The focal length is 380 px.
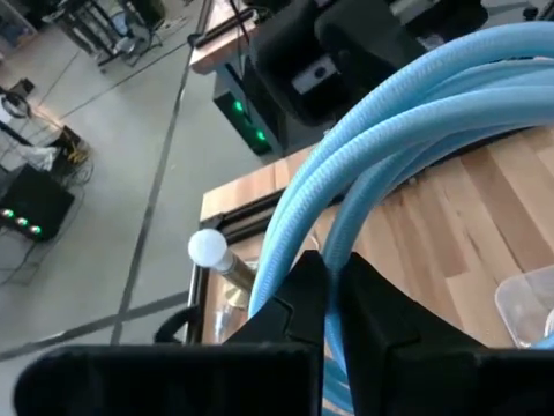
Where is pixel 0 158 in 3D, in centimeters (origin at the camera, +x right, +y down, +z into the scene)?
(-271.9, -48.4, 381.4)

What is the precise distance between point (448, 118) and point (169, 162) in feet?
10.74

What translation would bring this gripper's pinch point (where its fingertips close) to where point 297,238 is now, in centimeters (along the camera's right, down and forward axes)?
(-1.2, -1.4, -3.3)

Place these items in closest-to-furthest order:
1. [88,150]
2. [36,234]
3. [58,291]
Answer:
[58,291], [36,234], [88,150]

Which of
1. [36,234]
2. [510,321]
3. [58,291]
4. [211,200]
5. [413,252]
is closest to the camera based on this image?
[510,321]

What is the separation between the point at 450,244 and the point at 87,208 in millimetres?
3508

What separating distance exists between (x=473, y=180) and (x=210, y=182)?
88.94 inches

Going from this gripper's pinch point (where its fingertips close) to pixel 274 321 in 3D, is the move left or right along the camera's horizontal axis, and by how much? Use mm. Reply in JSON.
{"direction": "left", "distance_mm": 17}

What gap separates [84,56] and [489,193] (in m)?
6.86

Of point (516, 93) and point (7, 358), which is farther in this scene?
point (7, 358)

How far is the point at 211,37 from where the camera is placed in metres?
1.68

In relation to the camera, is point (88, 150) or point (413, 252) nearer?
point (413, 252)

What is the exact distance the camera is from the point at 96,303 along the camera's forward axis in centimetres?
249.7

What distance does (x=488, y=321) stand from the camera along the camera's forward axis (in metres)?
0.44

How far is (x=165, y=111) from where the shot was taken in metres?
3.90

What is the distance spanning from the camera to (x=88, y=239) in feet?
10.08

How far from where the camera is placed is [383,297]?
0.245 feet

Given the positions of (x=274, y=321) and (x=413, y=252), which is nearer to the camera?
(x=274, y=321)

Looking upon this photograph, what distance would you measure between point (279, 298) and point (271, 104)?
2.11 meters

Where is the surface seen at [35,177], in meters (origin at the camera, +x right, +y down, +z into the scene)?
(-2.117, -0.268, 3.382)

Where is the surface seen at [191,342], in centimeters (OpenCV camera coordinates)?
(-14.5, 22.8, 64.1)

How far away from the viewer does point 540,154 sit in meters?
0.53

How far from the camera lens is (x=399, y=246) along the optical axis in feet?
1.85

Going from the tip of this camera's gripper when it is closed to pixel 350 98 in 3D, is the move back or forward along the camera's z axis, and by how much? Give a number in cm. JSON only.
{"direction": "forward", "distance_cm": 9.0}

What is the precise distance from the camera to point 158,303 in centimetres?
218.0

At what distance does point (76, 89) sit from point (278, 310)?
254.77 inches

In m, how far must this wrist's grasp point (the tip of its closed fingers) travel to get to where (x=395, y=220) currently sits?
0.52
